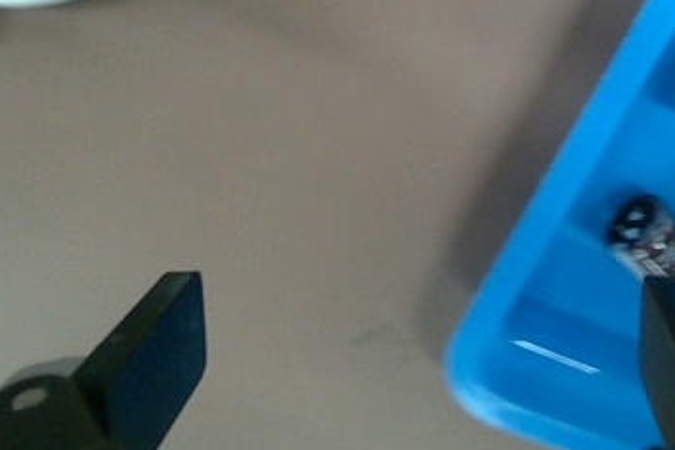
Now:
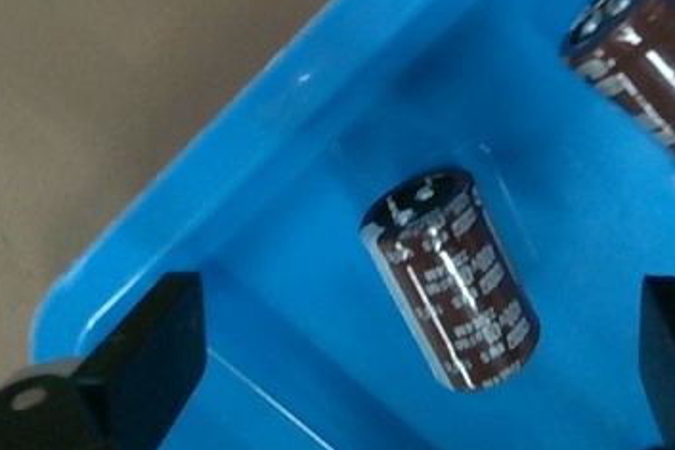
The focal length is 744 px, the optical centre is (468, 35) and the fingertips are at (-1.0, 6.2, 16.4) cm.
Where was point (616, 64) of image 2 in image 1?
out of view
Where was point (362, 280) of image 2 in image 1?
[610, 275]
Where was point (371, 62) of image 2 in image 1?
[596, 163]
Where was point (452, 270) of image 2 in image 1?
[673, 253]
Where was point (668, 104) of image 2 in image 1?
out of view
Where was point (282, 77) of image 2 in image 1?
[553, 187]
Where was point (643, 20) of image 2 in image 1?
out of view
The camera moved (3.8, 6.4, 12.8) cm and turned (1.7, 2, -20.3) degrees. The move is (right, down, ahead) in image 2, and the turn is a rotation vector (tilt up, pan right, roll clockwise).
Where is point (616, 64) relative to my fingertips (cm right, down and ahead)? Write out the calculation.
In image 1: out of view, so can't triangulate
Estimated depth ≈ 15.3 cm
Right of the camera = (x - centre x) · depth / focal length = (616 - 468) · 15.3 / 744 = 3.0 cm
Down from the camera = (y - centre y) · depth / focal length = (64 - 35) · 15.3 / 744 = 0.6 cm
From the fingertips = (right, down, depth) - fingertips = (3.0, 0.6, 15.3) - (-1.0, 6.2, 16.4) = (4.0, -5.6, -1.1) cm
Between the fingers? no
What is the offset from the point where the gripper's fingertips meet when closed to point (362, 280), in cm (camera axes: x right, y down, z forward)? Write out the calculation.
In image 1: (610, 275)
Lens distortion: small
Corrected for the turn = (610, 275) rotated by (-1.7, -2, 20.3) degrees = (489, 328)
Parallax in x = 489 - 362 = 127 px
Pixels from centre = 489 - 468 = 21 px
Depth = (focal length · move right - pixels from centre · move ahead) / parallax = (744 · 3.8 - 21 · 12.8) / 127 = (2827.2 - 268.8) / 127 = 2558.4 / 127 = 20.1 cm
Right of the camera = (x - centre x) · depth / focal length = (362 - 468) · 20.1 / 744 = -2.9 cm
Down from the camera = (y - centre y) · depth / focal length = (280 - 35) · 20.1 / 744 = 6.6 cm
From the fingertips = (right, down, depth) - fingertips = (-2.9, 6.6, 20.1) - (-1.0, 6.2, 16.4) = (-1.9, 0.4, 3.7) cm
Between the fingers? no
